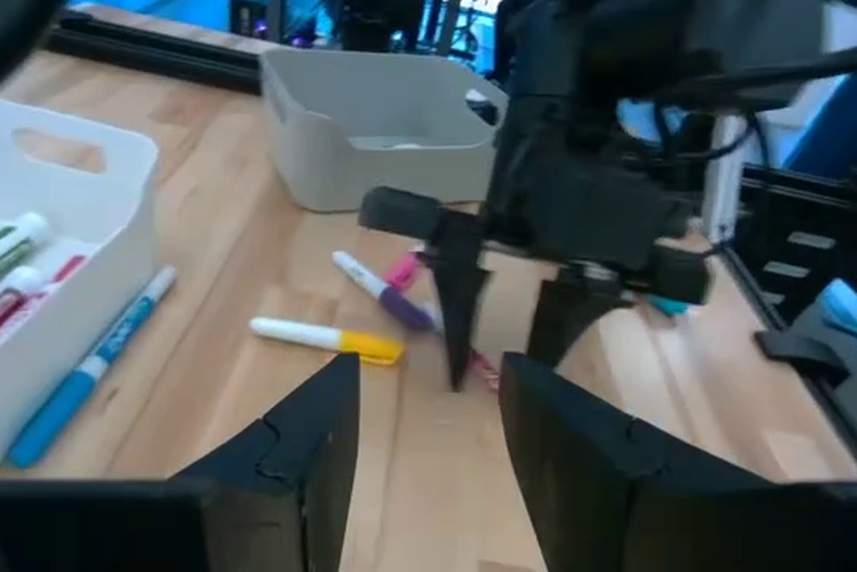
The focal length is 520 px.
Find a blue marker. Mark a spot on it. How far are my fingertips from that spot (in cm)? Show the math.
Where the fingertips would meet: pixel (434, 379), depth ≈ 11.0 cm
Blue marker: pixel (71, 394), depth ≈ 23.8 cm
Forward = object depth - fingertip depth = 23.8 - 11.0 = 12.8 cm
Right of the fingertips ≈ -15.6 cm
Down from the fingertips ≈ 3.0 cm
Distance = √(forward² + right² + down²) = √(12.8² + (-15.6)² + 3.0²) = 20.4 cm
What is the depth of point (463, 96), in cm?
50.0
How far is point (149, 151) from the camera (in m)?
0.284
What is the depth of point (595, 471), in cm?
6.8
